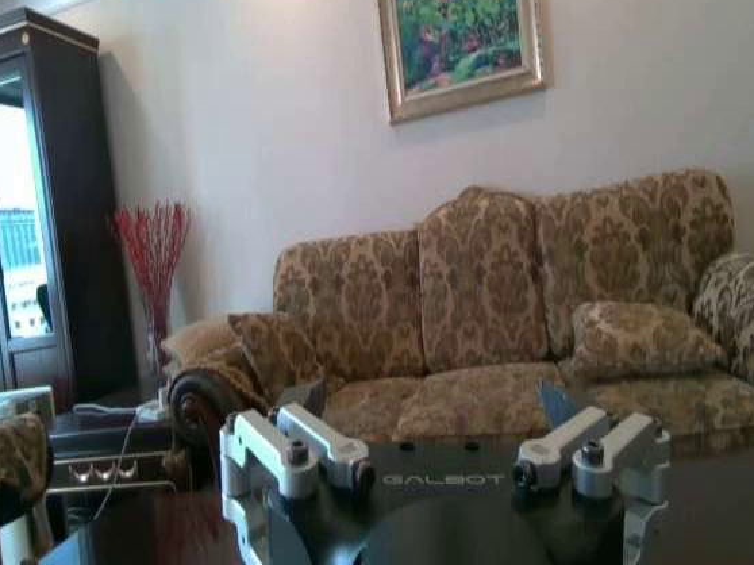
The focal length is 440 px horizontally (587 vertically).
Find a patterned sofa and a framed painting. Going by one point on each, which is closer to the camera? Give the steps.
Patterned sofa: pixel (510, 310), depth: about 187.2 cm
Framed painting: pixel (460, 14), depth: about 220.5 cm
Depths: 187.2 < 220.5
Closer to the camera: patterned sofa
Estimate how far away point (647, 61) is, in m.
2.031
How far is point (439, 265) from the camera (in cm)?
198.4
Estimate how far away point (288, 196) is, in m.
2.463
